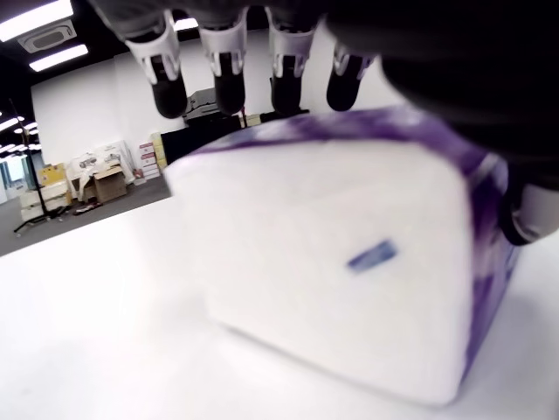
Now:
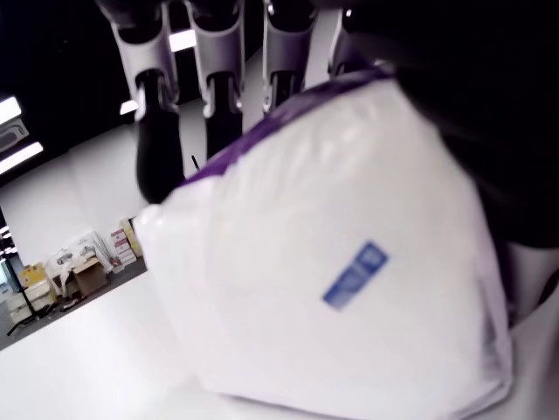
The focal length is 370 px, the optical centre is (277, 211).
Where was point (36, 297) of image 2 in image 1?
[51, 197]
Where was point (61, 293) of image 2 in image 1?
[77, 196]
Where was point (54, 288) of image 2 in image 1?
[71, 190]
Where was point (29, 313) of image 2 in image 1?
[40, 212]
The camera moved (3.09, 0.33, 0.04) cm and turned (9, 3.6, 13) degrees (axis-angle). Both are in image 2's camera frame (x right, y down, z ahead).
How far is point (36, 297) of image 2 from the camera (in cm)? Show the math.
Match in image 1: (51, 197)
Lens distortion: too large to triangulate
Estimated depth: about 447.2 cm
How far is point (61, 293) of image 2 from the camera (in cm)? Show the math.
Match in image 1: (77, 196)
Lens distortion: too large to triangulate
Estimated depth: about 458.0 cm
